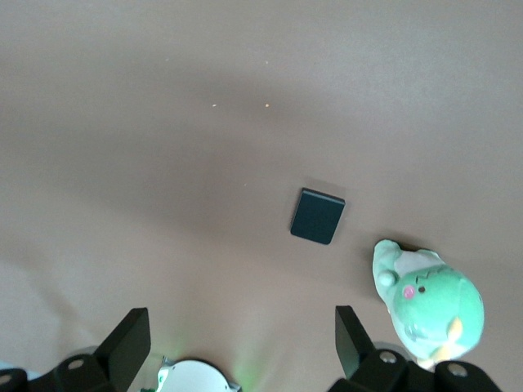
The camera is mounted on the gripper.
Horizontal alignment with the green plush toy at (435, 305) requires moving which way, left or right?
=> right
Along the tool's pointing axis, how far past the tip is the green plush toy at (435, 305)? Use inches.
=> 7.6 in
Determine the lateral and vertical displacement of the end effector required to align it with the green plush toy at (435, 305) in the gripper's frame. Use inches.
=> 8.4 in to the right, 3.6 in down
